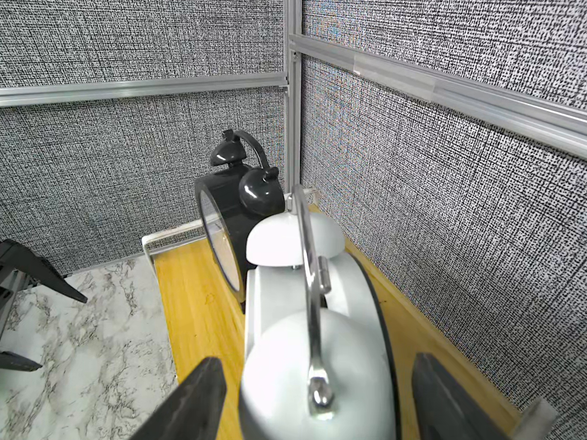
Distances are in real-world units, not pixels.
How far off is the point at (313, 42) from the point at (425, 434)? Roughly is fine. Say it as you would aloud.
sixty-seven centimetres
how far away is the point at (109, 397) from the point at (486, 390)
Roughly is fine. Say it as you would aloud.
sixty-one centimetres
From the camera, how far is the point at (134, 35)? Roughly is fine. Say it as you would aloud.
sixty-two centimetres
